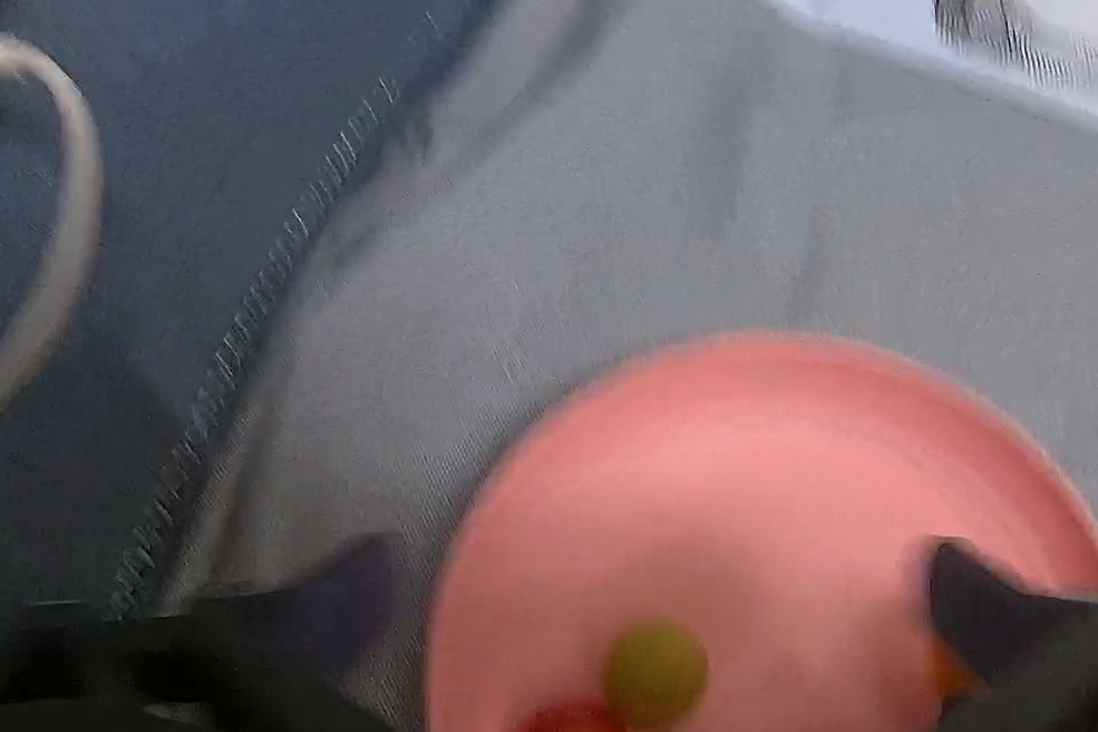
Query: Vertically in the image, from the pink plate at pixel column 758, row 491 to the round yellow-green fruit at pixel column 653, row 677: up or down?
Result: down
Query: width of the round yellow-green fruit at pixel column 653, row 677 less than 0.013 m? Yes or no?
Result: no
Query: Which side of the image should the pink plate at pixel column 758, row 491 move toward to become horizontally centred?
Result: left
